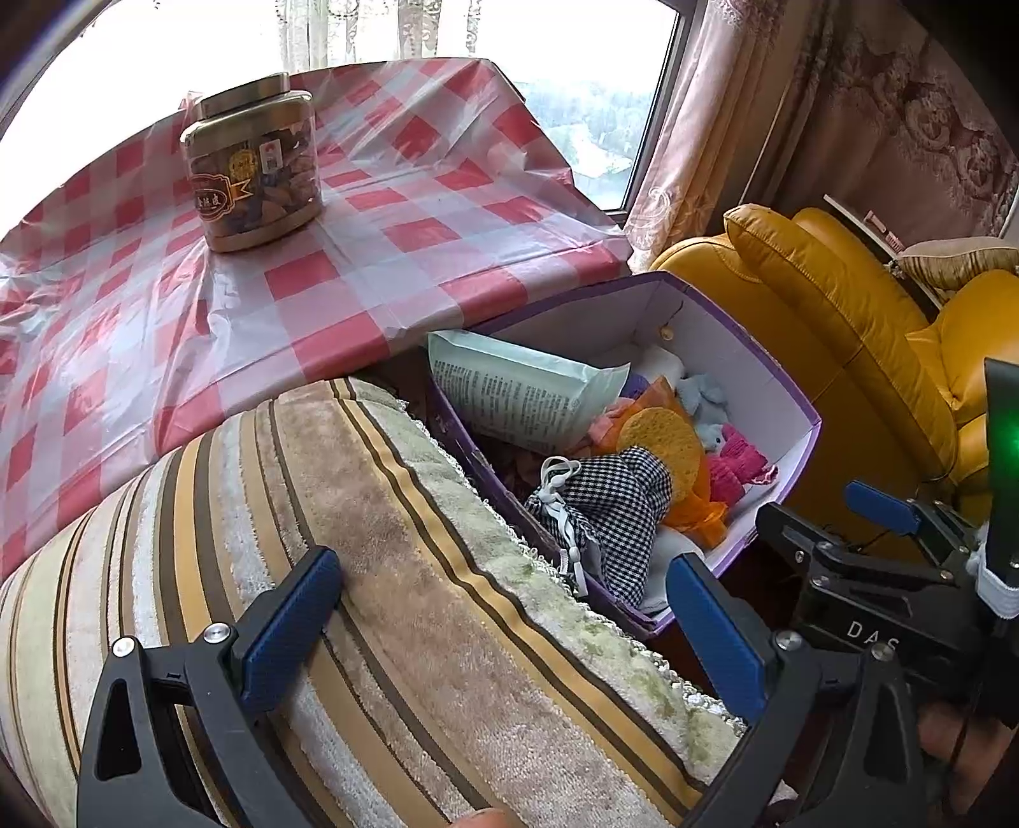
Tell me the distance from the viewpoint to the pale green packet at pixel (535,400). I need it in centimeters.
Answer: It's about 23.4 cm away.
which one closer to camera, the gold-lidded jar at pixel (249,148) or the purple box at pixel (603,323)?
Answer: The gold-lidded jar is nearer the lens.
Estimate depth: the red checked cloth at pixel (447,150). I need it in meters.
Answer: 0.368 m.
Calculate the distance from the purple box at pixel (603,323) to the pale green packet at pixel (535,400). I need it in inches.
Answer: I'd say 7.2 in.
